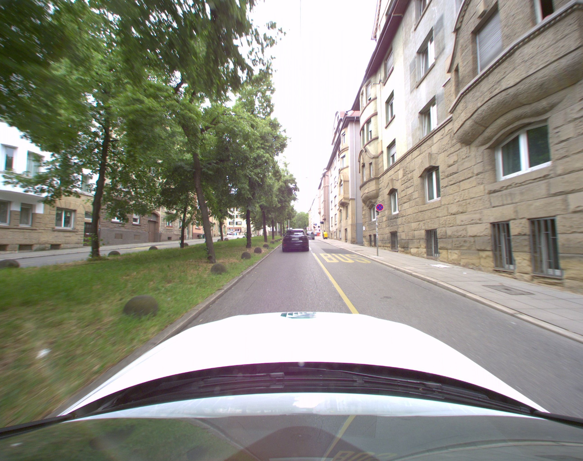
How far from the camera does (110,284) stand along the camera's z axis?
498 centimetres

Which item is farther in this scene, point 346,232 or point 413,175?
point 346,232

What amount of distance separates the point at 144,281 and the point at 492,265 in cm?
1035

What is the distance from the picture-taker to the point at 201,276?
6359 mm

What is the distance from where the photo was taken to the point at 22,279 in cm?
512

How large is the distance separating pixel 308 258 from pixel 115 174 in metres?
10.0

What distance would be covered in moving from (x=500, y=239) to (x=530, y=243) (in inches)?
34.9

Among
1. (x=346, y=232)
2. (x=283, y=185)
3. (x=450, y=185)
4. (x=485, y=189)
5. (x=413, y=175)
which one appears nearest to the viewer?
(x=485, y=189)

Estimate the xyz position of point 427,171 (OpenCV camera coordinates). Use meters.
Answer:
(6.71, -2.90, 11.11)

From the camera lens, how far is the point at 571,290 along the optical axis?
5.07 m

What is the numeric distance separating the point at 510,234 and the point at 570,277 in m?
1.67

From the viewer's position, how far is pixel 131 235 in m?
24.1

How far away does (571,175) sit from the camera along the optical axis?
504cm

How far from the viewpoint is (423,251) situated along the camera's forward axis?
36.2 feet

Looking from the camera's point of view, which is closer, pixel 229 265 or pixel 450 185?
pixel 229 265

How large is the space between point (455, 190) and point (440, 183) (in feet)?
3.41

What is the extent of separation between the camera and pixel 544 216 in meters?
5.92

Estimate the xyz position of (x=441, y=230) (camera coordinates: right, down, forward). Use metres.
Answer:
(6.41, 0.06, 9.57)

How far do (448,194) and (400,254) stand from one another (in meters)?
4.48

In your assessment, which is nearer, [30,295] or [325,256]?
[30,295]

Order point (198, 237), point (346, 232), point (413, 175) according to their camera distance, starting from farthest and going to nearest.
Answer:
point (198, 237)
point (346, 232)
point (413, 175)

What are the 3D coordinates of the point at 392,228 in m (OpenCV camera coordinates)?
(6.50, -0.04, 14.62)

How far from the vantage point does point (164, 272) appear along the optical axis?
648 centimetres
